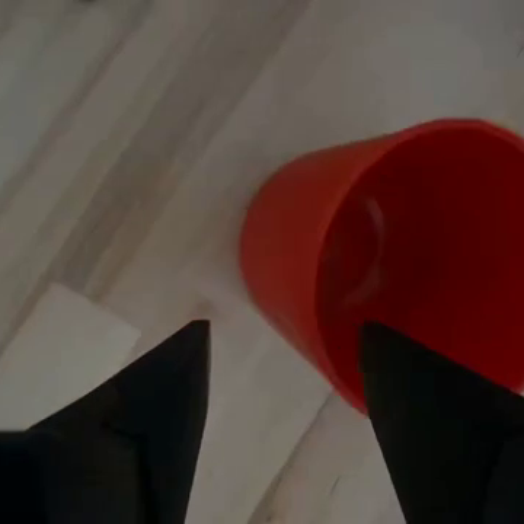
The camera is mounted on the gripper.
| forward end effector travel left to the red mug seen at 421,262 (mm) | 88 |
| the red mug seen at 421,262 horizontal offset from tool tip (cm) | right 6.0 |
